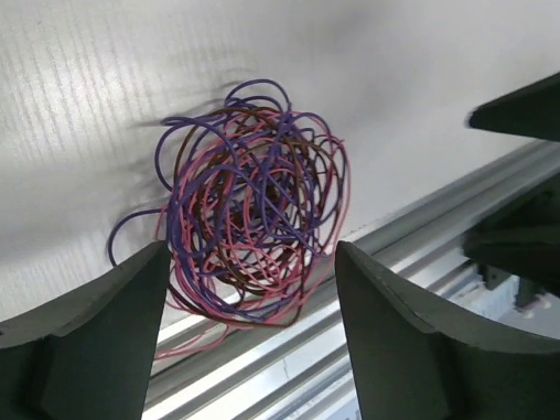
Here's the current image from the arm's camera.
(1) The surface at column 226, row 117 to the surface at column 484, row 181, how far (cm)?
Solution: 28.1 cm
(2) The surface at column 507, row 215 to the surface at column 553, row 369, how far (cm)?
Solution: 42.9 cm
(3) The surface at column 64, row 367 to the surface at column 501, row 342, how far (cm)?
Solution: 7.0 cm
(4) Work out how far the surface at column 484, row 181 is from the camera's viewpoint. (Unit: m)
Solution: 0.398 m
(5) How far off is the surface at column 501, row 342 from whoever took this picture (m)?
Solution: 0.066 m
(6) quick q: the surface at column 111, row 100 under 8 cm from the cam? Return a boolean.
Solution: false
